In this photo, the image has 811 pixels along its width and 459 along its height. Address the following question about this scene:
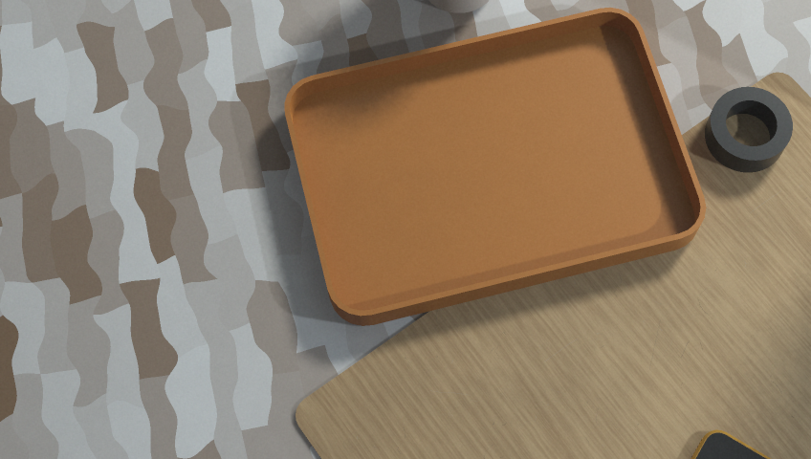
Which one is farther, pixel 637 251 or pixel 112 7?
pixel 112 7

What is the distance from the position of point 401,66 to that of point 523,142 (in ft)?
0.309

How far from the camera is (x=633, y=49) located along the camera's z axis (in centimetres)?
84.1

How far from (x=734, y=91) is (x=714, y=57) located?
4.2 cm

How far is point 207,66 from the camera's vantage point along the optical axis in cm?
84.9

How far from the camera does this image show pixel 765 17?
853 mm

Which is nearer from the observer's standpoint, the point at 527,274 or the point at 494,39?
the point at 527,274

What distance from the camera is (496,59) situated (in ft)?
2.758

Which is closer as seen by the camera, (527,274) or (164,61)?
(527,274)

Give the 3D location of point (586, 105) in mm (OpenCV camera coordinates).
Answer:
(117, -80, 827)

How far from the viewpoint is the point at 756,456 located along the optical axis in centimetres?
73.9

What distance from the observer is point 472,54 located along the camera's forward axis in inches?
33.10

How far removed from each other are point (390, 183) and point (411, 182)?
0.53 inches

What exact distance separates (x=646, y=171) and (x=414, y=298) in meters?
0.173

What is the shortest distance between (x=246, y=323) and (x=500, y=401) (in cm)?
16.3

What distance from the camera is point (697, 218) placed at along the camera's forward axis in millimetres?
784

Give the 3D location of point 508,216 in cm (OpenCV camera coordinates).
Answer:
(6.4, -0.8, 80.1)

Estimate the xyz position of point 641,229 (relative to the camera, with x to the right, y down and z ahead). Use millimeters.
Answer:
(147, 0, 796)

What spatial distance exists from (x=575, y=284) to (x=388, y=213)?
124mm

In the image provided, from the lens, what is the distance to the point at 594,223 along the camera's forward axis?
79.8 cm

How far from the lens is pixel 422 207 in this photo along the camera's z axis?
80.4 centimetres
